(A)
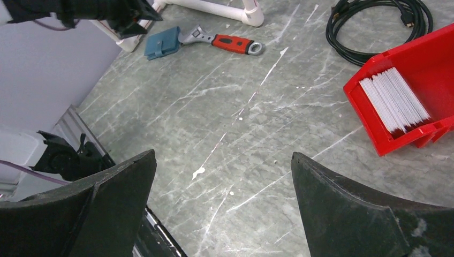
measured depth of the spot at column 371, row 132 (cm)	32.3
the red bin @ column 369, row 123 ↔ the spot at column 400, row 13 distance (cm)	22.8
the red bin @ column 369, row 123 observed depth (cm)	32.7
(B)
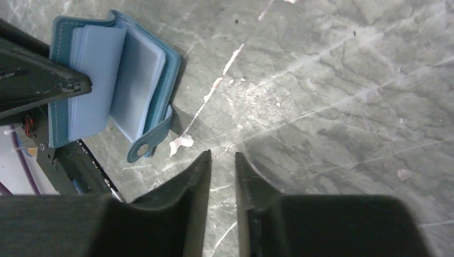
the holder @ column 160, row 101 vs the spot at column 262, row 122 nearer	spot at column 262, row 122
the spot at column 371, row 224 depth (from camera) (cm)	3.1
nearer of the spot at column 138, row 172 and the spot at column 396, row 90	spot at column 396, row 90
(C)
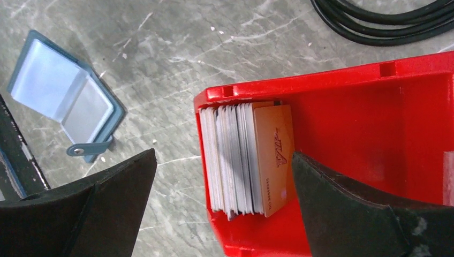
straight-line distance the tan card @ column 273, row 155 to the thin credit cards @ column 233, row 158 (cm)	3.3
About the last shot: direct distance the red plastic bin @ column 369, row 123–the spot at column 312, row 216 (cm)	11.9
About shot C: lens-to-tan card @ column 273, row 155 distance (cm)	18.7
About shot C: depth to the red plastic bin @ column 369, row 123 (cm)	19.0
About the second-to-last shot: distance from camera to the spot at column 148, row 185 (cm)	23.4
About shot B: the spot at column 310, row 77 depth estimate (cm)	13.2
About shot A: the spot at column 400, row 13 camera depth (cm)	40.0
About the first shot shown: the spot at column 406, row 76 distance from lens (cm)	34.9
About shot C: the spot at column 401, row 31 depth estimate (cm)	17.3
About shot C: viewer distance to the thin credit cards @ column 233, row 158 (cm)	18.1
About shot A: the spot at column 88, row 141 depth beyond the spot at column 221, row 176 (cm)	20.4
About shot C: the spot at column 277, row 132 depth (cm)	19.4
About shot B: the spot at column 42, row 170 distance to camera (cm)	36.2
